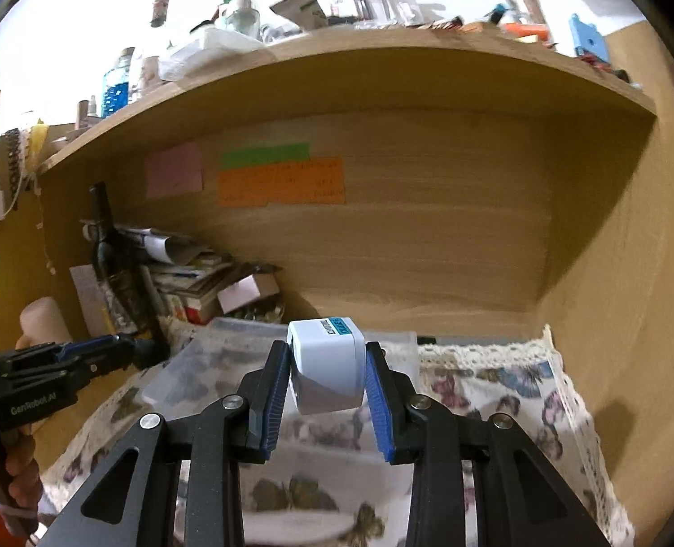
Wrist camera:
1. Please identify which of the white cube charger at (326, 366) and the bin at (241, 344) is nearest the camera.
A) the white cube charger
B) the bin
A
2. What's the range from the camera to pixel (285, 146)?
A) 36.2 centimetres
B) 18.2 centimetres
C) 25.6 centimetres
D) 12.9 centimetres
A
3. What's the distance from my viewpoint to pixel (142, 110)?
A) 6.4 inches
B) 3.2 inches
A
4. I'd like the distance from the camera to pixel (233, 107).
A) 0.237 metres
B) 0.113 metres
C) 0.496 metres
A
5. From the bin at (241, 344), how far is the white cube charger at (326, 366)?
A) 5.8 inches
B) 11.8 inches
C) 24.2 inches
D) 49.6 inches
B
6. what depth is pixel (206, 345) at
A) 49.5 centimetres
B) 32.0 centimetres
B
